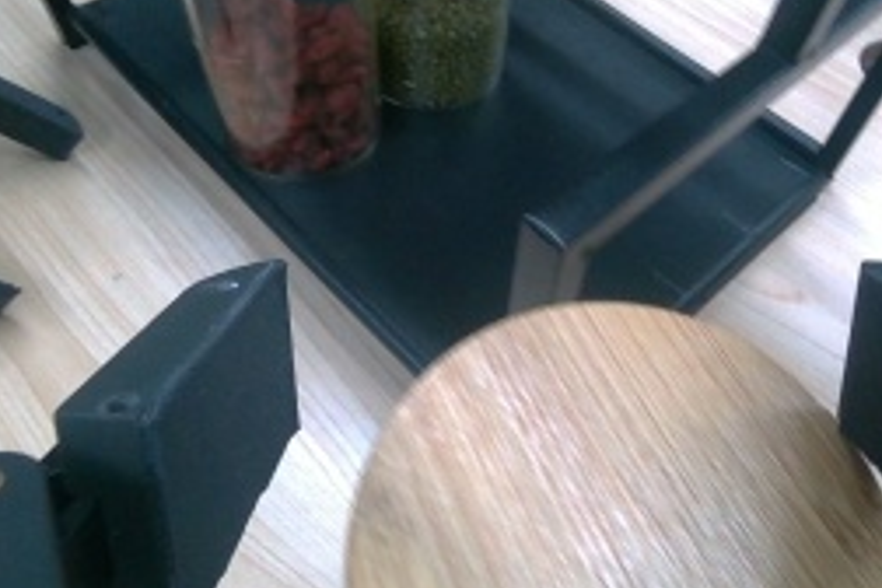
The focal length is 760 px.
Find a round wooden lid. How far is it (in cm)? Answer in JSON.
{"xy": [624, 519], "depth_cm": 9.2}
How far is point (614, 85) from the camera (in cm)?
34.9
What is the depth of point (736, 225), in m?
0.305
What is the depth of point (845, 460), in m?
0.097
